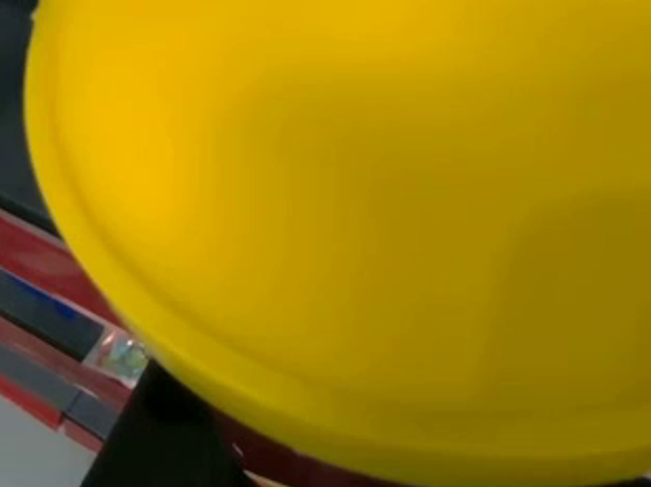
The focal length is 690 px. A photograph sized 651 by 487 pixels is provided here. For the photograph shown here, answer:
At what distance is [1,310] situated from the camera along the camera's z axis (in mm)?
859

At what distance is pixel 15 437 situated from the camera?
122.1cm

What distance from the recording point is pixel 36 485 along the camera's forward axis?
46.28 inches

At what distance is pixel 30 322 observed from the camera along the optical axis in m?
0.842

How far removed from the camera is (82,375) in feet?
2.683

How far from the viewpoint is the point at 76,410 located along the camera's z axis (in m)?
1.183

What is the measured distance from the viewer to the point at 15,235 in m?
0.408

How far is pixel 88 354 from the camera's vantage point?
31.92 inches
